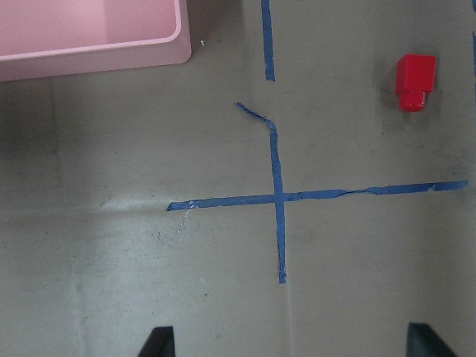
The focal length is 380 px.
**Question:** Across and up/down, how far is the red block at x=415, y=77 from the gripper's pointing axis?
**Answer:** Move the gripper 15.1 cm right and 15.4 cm up.

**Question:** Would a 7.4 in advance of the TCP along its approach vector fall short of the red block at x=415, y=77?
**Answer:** yes

